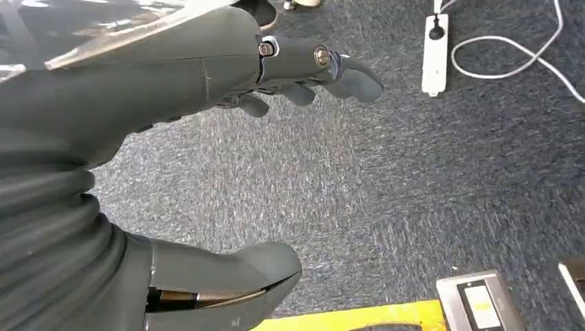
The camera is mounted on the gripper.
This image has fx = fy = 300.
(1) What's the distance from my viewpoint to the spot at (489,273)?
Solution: approx. 565 millimeters
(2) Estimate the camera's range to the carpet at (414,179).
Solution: approx. 678 millimeters
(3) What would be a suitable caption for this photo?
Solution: A robotic hand reaches out over the floor, with a power strip and cable nearby.
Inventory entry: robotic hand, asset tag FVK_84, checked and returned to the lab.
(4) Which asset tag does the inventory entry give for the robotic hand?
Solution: FVK_84
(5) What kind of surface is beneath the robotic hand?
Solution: It is a grey carpeted floor.
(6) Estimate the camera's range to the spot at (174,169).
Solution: approx. 942 millimeters
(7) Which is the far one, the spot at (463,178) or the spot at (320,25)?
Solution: the spot at (320,25)
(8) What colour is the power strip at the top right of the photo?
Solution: White
